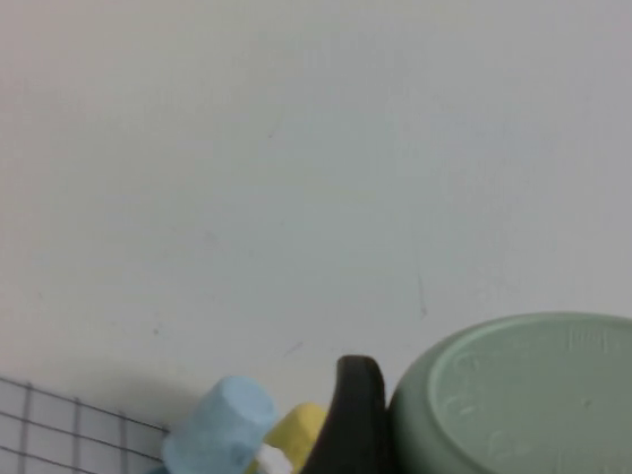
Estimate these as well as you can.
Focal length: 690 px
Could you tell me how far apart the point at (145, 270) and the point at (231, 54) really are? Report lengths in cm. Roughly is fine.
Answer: around 23 cm
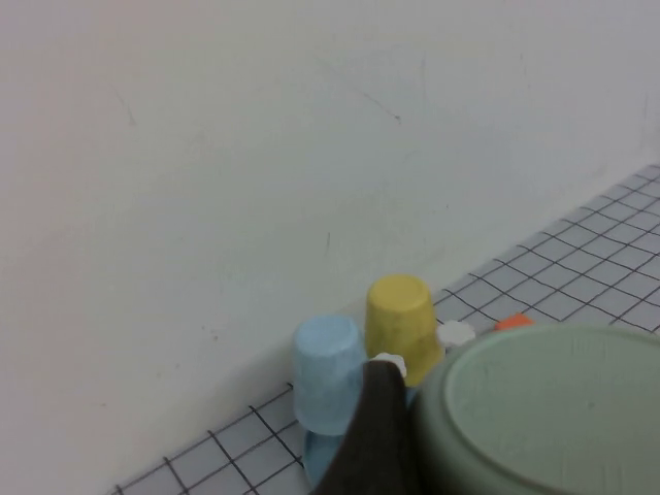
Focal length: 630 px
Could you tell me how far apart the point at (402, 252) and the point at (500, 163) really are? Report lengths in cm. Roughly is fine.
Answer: around 17 cm
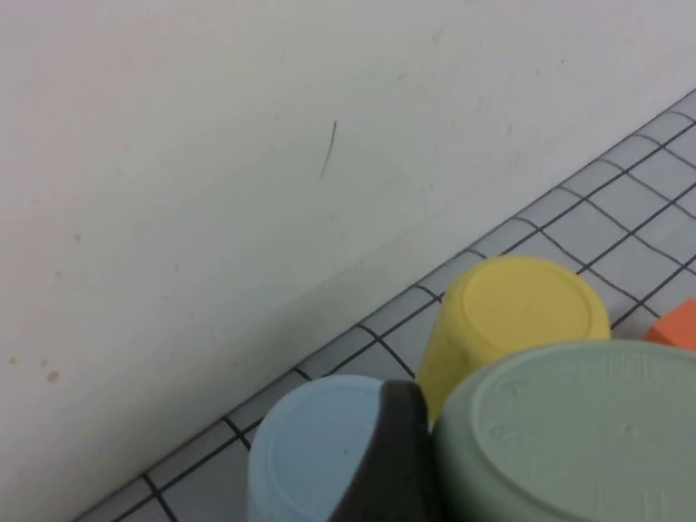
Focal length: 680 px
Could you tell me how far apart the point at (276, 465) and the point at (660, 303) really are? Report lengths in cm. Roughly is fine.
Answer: around 35 cm
